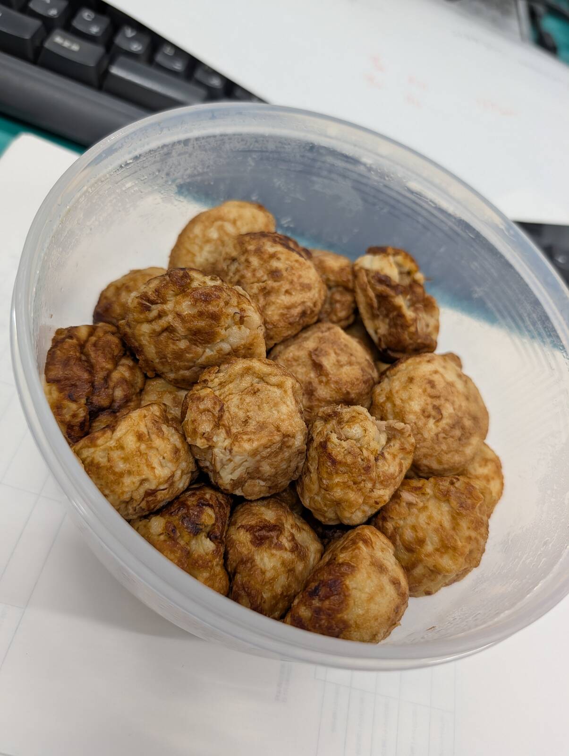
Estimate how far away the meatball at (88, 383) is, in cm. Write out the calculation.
Endpoints: (58, 328), (111, 416)
Physical span ≈ 3.0 cm
Span in the image = √((111 − 58)² + (416 − 328)²) = 103 px
Focal length ≈ 520 px
Depth = focal length × physical span / span in the image = 520 × 3.0 / 103 = 15.1 cm
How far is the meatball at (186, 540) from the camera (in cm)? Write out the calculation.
Endpoints: (205, 485), (206, 585)
Physical span ≈ 2.8 cm
Span in the image = √((206 − 205)² + (585 − 485)²) = 100 px
Depth = focal length × physical span / span in the image = 520 × 2.8 / 100 = 14.6 cm
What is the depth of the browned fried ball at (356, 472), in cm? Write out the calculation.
Endpoints: (355, 406), (355, 525)
Physical span ≈ 3.6 cm
Span in the image = 525 − 406 = 119 px
Depth = focal length × physical span / span in the image = 520 × 3.6 / 119 = 15.7 cm
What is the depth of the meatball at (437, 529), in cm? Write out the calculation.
Endpoints: (405, 479), (459, 580)
Physical span ≈ 3.5 cm
Span in the image = √((459 − 405)² + (580 − 479)²) = 115 px
Depth = focal length × physical span / span in the image = 520 × 3.5 / 115 = 15.8 cm
